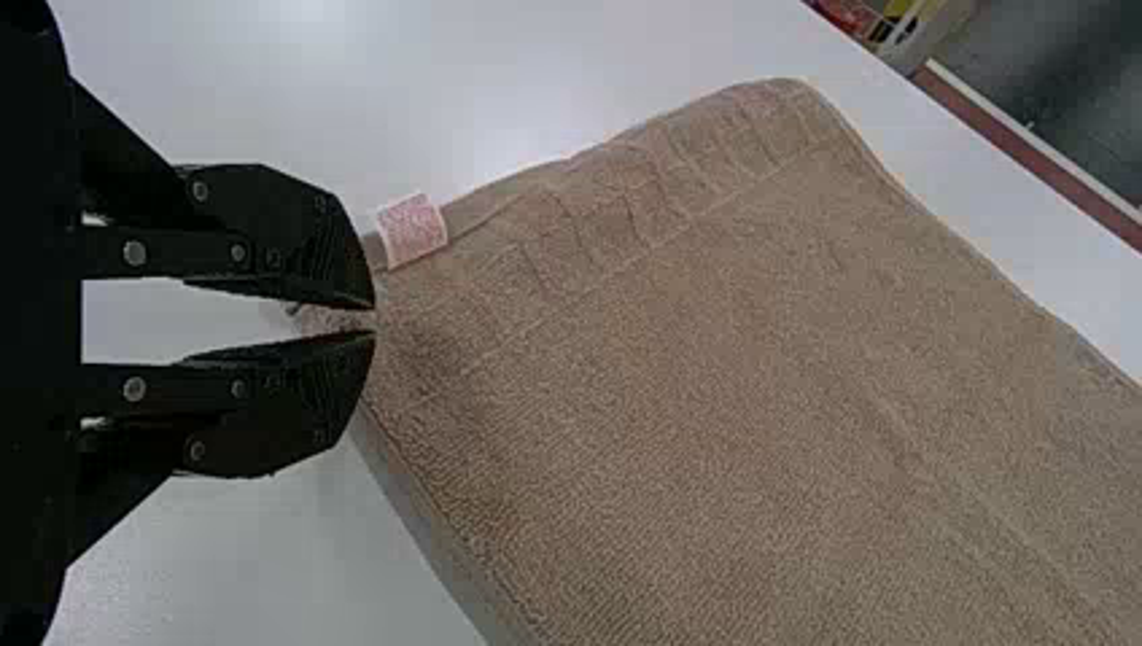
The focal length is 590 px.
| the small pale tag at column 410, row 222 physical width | 27 millimetres |
